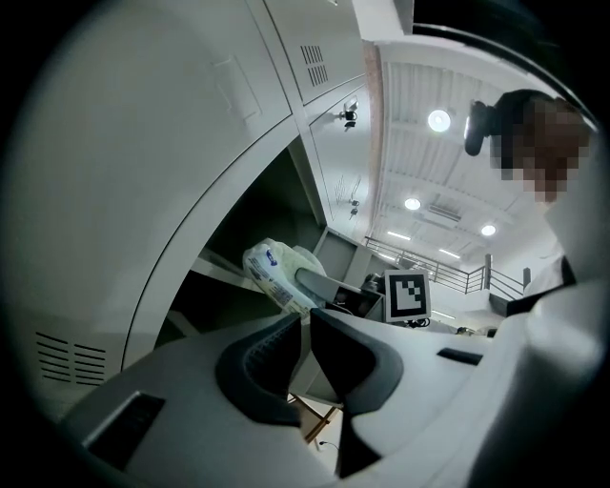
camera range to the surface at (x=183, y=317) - 30.5 cm
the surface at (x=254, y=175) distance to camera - 14.4 cm
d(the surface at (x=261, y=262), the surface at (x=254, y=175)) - 11.4 cm
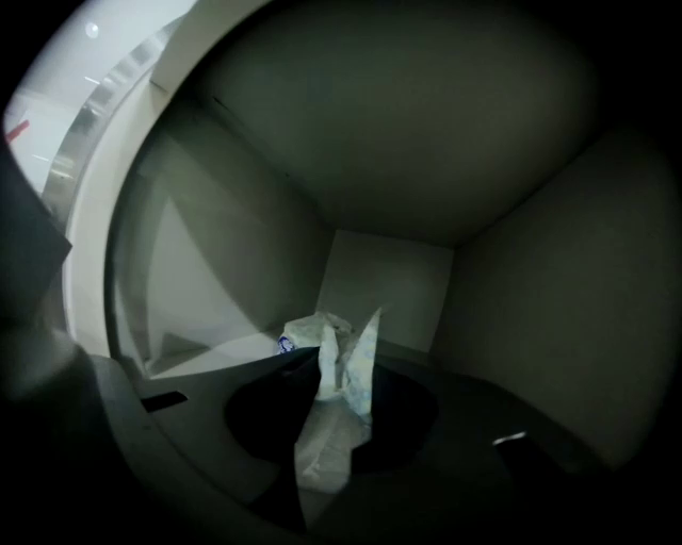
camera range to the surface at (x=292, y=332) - 13.8 cm
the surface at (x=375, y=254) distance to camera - 37.4 cm
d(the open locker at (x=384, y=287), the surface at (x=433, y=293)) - 11.1 cm
